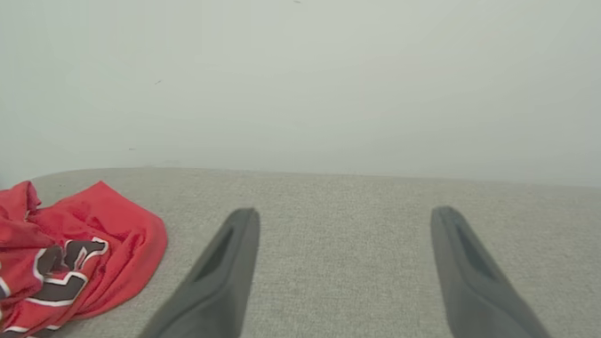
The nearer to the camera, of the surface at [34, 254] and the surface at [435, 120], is the surface at [34, 254].
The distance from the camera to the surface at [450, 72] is 61.2 cm.
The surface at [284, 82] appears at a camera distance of 66.0 cm.
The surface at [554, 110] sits 61.0 cm from the camera.
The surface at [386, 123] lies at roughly 66.0 cm from the camera.
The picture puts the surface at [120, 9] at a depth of 65.3 cm.
